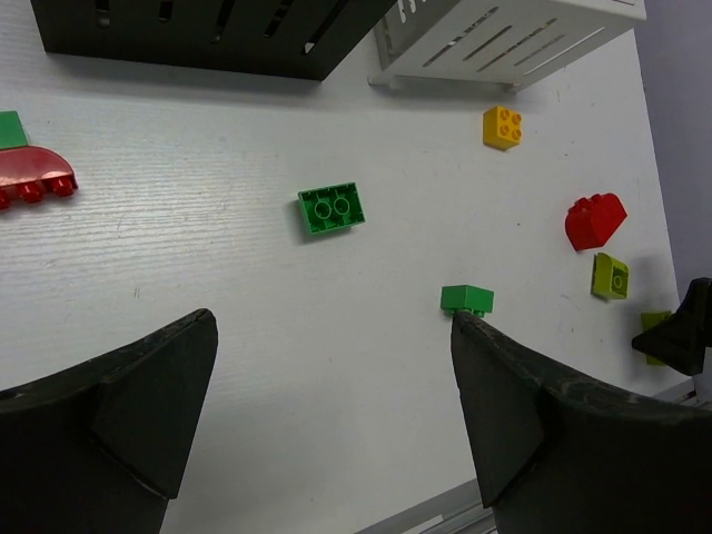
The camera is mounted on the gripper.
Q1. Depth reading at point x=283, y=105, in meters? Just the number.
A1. 0.334

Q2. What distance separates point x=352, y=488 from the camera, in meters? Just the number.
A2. 0.334

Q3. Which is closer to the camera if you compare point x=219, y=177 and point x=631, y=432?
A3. point x=631, y=432

